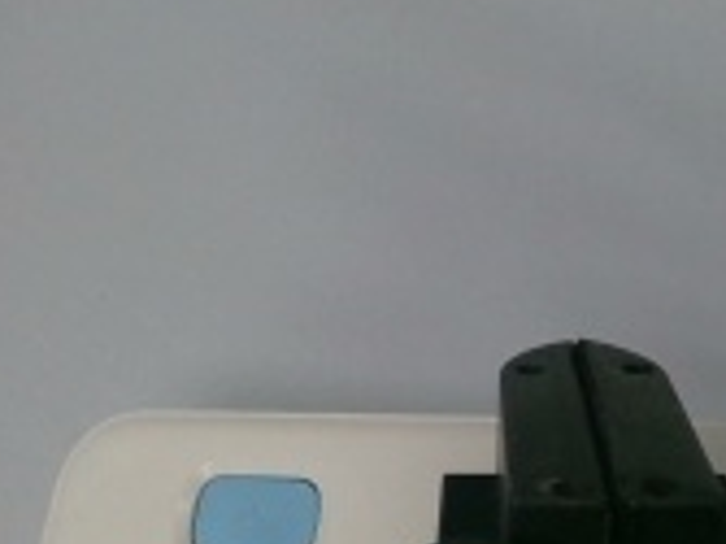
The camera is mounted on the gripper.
How much more distant than point (632,337) is point (349,76)?
approximately 4.3 cm

Which object, point (493,489) or point (393,198), has more distance to the camera?
point (393,198)

Say how far point (393,198) is from point (589,463).
approximately 11.0 cm

What is the depth value of point (645,363)?
approximately 9.5 cm

Calculate the distance from point (349,76) to point (493,489).
approximately 12.7 cm

For my depth test, please say which of point (680,63) and point (589,463) is the farther object.
point (680,63)

